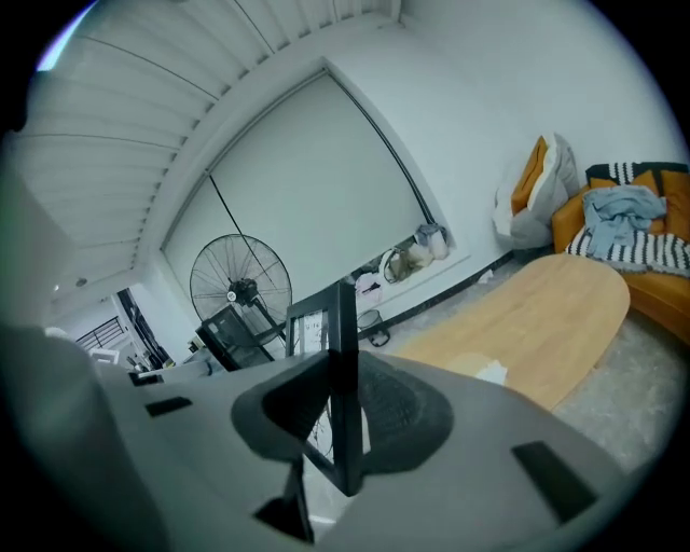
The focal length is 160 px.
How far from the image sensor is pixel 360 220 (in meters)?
1.447

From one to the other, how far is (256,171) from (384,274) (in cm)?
162.3

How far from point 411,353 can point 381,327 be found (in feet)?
2.714

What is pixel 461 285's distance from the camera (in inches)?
50.15

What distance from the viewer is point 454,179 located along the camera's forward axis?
1029mm

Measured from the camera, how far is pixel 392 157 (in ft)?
4.081

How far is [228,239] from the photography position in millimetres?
907

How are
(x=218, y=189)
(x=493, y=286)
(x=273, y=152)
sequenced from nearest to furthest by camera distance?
(x=493, y=286) → (x=273, y=152) → (x=218, y=189)

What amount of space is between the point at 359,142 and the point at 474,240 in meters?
1.325

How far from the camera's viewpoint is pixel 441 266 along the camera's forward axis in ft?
4.115

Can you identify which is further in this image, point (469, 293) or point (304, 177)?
point (304, 177)

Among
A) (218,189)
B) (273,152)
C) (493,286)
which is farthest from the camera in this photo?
(218,189)

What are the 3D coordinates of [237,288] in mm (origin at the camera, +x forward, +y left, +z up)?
(962, 703, -95)

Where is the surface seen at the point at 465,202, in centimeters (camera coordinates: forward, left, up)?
(106.7, -97.2, 57.9)

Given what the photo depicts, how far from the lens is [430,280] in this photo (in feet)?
4.278

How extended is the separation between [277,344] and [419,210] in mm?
2083

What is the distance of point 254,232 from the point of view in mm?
1575

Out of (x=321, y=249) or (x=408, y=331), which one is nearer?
(x=408, y=331)

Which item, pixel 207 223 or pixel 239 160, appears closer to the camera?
pixel 239 160

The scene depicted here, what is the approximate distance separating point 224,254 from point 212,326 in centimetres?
99.1

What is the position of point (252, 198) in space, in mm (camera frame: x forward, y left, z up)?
(1468, 945, 779)

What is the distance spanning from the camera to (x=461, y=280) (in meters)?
1.263

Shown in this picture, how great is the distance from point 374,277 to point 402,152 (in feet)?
3.665
